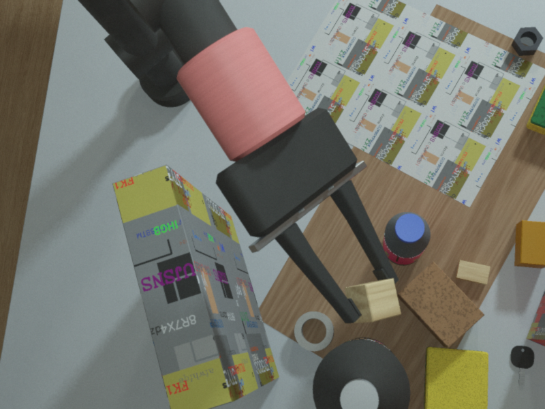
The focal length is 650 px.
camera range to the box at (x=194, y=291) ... 57.2 cm
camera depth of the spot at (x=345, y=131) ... 87.4 cm
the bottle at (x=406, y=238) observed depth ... 68.0 cm
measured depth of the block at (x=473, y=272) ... 80.3 cm
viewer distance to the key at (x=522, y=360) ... 78.5 cm
